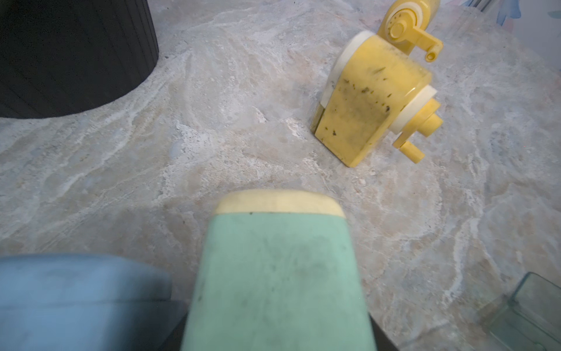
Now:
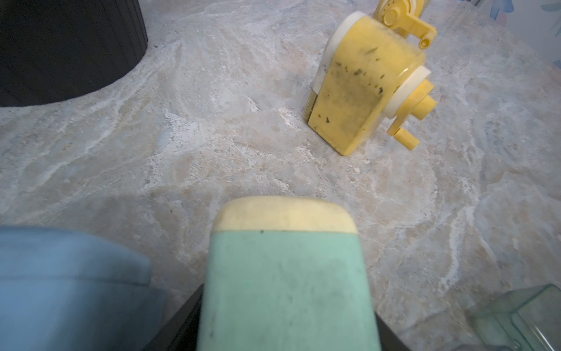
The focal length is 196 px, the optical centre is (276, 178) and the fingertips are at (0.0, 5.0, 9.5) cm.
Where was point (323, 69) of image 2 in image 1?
[330, 85]
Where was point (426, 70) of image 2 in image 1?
[432, 90]
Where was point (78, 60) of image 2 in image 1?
[94, 74]
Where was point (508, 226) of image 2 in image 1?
[512, 239]
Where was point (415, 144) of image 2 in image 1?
[421, 157]
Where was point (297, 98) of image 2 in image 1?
[303, 109]
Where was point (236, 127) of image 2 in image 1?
[245, 138]
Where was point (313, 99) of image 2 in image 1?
[320, 111]
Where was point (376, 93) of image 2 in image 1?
[383, 111]
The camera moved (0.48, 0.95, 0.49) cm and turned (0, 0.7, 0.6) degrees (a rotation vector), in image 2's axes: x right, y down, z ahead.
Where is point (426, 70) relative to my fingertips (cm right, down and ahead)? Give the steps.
Match in image 1: (432, 90)
Lens distortion: small
Corrected for the turn = (432, 90) rotated by (0, -0.7, -0.6) degrees = (427, 89)
Shift in y = 89 - 70 = 19 px
Pixels from centre = 89 - 178 = -89 px
Depth = (focal length * move down - pixels from centre * move ahead) / shift = (196 * 0.95 - (-89) * 0.49) / 19 = (186.2 - (-43.61)) / 19 = 229.81 / 19 = 12.1 cm
Right of the camera ≈ 9.3 cm
Down from the camera ≈ -6.2 cm
Offset = (right, down, depth) - fingertips = (9.3, -6.2, 12.1) - (0.0, 5.0, 9.5) = (9.3, -11.2, 2.6) cm
Would closing now pinch that exact spot? no
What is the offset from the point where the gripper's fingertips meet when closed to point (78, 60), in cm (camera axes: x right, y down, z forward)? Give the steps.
Match in image 1: (94, 74)
Lens distortion: small
Corrected for the turn = (94, 74) rotated by (0, -0.7, -0.6) degrees = (88, 75)
Shift in y = 75 - 60 = 15 px
Pixels from centre = 75 - 178 = -103 px
Depth = (focal length * move down - pixels from centre * move ahead) / shift = (196 * 0.95 - (-103) * 0.49) / 15 = (186.2 - (-50.47)) / 15 = 236.67 / 15 = 15.8 cm
Right of the camera ≈ -16.0 cm
Down from the camera ≈ -9.0 cm
Offset = (right, down, depth) - fingertips = (-16.0, -9.0, 15.8) - (0.0, 5.0, 9.5) = (-16.0, -14.0, 6.3) cm
Would closing now pinch that exact spot? no
